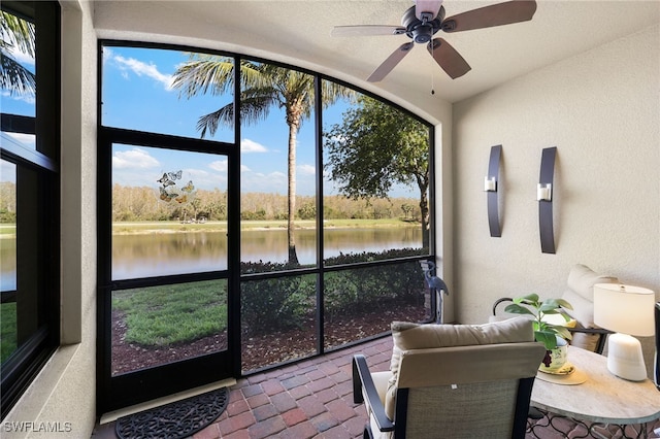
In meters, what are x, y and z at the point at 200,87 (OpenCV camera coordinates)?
(-1.22, -1.25, 2.68)

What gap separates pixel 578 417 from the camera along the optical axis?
4.54 feet

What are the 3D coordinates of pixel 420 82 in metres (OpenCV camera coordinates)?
(1.18, -1.78, 3.70)

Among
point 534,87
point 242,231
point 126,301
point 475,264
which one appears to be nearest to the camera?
point 126,301

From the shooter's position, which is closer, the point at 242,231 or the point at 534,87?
the point at 242,231

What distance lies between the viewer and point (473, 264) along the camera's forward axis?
4.00 meters

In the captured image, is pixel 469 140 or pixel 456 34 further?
pixel 469 140

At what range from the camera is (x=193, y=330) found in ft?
8.60

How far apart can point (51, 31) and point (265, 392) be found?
2.98 meters

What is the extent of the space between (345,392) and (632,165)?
3.42 metres

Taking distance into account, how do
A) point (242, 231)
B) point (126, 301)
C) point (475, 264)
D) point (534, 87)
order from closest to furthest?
1. point (126, 301)
2. point (242, 231)
3. point (534, 87)
4. point (475, 264)

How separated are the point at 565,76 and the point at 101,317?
5.05 meters

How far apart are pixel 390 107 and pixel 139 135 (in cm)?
303

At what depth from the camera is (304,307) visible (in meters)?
3.25

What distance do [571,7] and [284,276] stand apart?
3514 mm

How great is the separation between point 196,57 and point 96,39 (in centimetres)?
74

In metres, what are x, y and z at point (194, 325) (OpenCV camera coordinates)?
(-1.25, 0.98, 2.62)

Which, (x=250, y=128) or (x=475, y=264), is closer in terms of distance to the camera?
(x=250, y=128)

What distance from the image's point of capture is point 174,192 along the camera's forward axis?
2541mm

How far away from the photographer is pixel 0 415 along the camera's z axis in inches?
40.9

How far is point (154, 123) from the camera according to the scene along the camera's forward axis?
246cm

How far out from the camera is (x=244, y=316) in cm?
288

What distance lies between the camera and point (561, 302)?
1.86m
